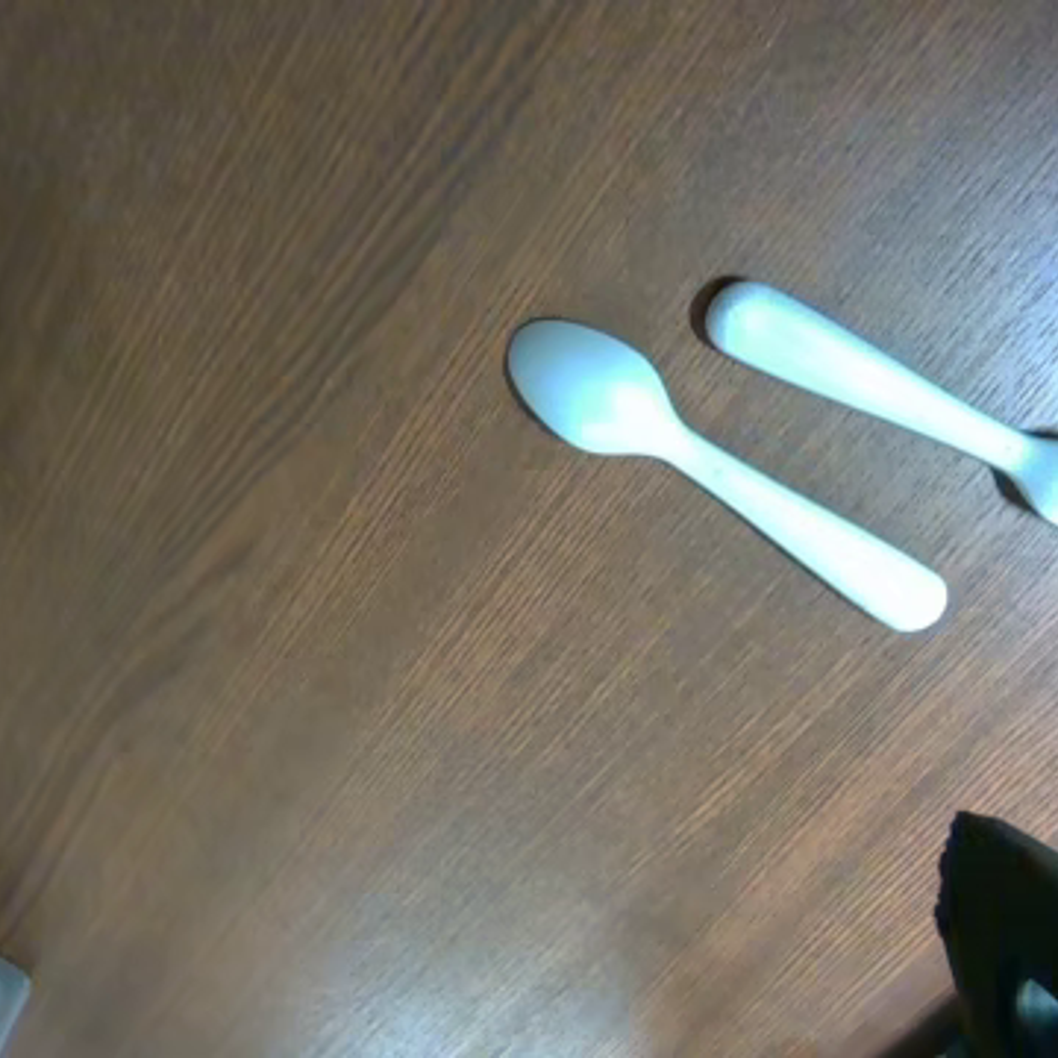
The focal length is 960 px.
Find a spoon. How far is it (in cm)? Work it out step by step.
Location: (589, 383)
Opposite edges: (512, 345), (946, 593)
Size in the image = sqrt((946 - 512)^2 + (593 - 345)^2) = 500 px
Actual size ≈ 15.7 cm
Depth = focal length * actual size / size in the image = 960 * 15.7 / 500 = 30.1 cm
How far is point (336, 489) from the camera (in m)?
0.31
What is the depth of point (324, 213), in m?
0.28
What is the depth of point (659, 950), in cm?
36.3
